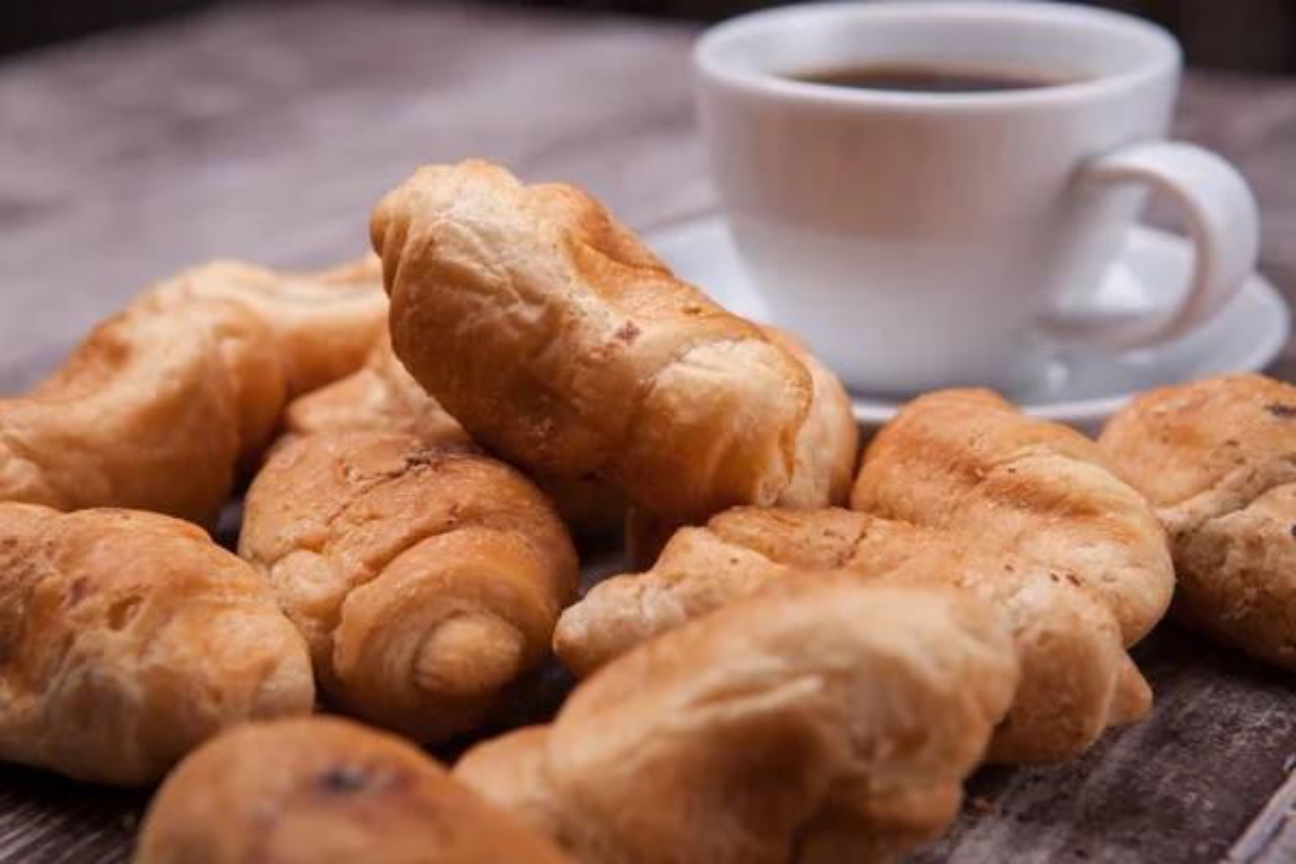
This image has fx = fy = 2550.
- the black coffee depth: 537 mm
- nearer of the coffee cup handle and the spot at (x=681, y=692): the spot at (x=681, y=692)
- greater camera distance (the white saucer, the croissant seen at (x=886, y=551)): the white saucer
